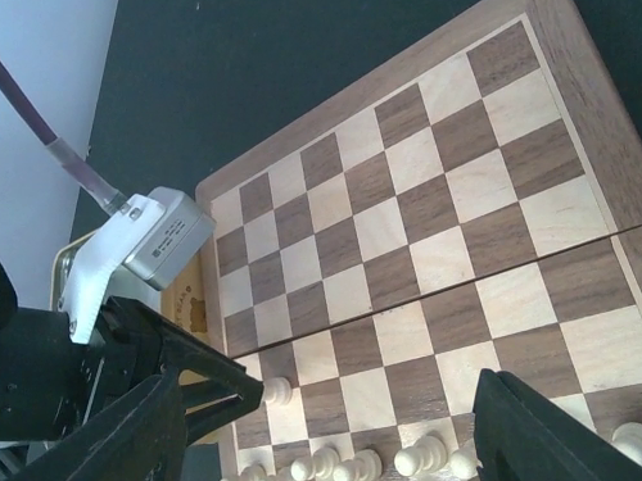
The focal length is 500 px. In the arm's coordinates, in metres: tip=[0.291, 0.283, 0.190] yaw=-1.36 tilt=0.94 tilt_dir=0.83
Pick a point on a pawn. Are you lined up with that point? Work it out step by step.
Pawn: at (426, 455)
Spot straight below the gripper: (557, 377)
Gap right in the picture ≈ -0.059 m
Gap up in the picture ≈ -0.035 m
Picture right, in the arm's axes = (cos(yaw), sin(yaw)) = (cos(-1.36), sin(-1.36)) = (0.209, -0.978)
Picture up, in the arm's axes = (-sin(yaw), cos(yaw)) = (0.978, 0.209)
Move = gap right × picture right + gap up × picture up = -0.059 × (0.209, -0.978) + (-0.035) × (0.978, 0.209) = (-0.047, 0.050) m
Target = tip + move = (0.291, 0.283) + (-0.047, 0.050) = (0.244, 0.333) m
Distance to move = √((-0.047)² + 0.050²) = 0.069 m
Lined up (within 0.02 m)? 0.069 ≥ 0.02, so no
